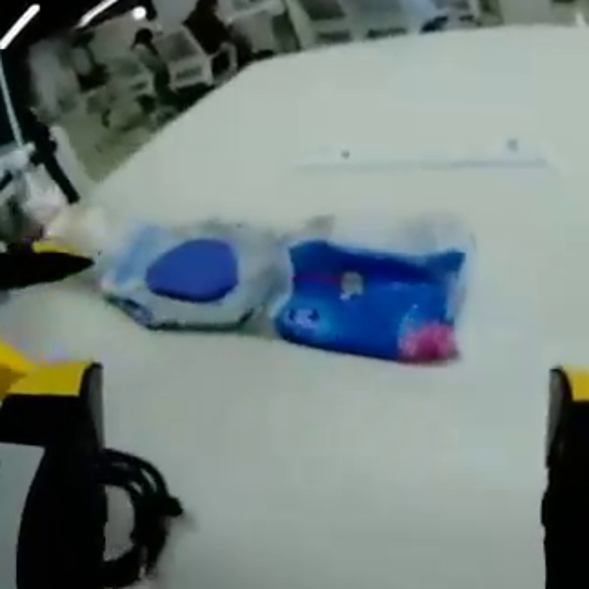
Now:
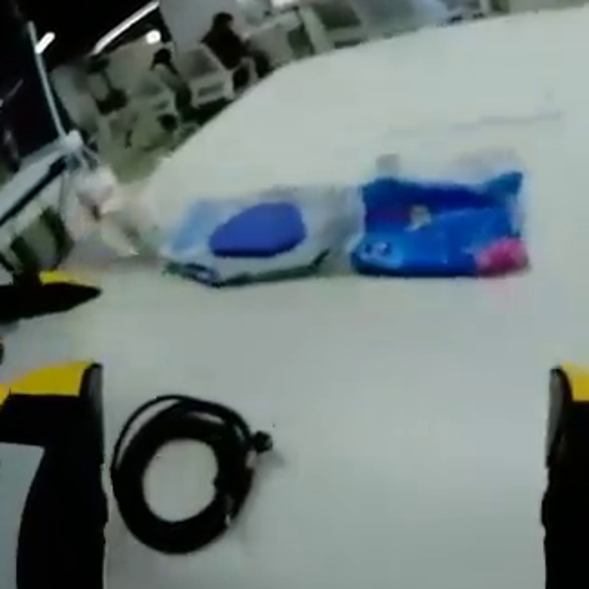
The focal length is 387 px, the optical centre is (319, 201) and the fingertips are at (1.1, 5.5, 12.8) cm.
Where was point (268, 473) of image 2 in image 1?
[181, 534]
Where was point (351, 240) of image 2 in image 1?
[277, 302]
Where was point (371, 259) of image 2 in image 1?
[296, 326]
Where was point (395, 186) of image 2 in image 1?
[326, 249]
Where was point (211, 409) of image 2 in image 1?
[133, 464]
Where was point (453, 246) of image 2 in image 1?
[382, 325]
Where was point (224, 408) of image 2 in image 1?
[144, 462]
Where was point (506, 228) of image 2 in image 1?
[440, 311]
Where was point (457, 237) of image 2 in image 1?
[386, 315]
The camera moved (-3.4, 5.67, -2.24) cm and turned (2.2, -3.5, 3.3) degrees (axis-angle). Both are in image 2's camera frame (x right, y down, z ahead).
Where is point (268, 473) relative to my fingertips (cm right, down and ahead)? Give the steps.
In image 1: (181, 534)
Lens distortion: too large to triangulate
Depth by eye ≈ 17.7 cm
Right of the camera ≈ -2.9 cm
Down from the camera ≈ 15.3 cm
Offset = (right, down, depth) - fingertips = (-2.9, 15.3, 17.7) - (1.1, 5.5, 12.8) = (-4.0, 9.8, 4.9) cm
Between the fingers? no
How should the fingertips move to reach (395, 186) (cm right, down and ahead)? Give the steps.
In image 1: (326, 249)
Lens distortion: small
Corrected for the turn = (326, 249) rotated by (-2.2, 3.5, -3.3) degrees = (353, 263)
Shift in y = 263 - 186 = 77 px
Pixels from centre = 263 - 201 = 62 px
Depth = (focal length * move down - pixels from centre * move ahead) / shift = (387 * 5.67 - 62 * (-2.24)) / 77 = (2194.29 - (-138.88)) / 77 = 2333.17 / 77 = 30.3 cm
Right of the camera = (x - centre x) * depth / focal length = (395 - 319) * 30.3 / 387 = 6.0 cm
Down from the camera = (y - centre y) * depth / focal length = (186 - 201) * 30.3 / 387 = -1.2 cm
Offset = (right, down, depth) - fingertips = (6.0, -1.2, 30.3) - (1.1, 5.5, 12.8) = (4.9, -6.7, 17.5) cm
Between the fingers? no
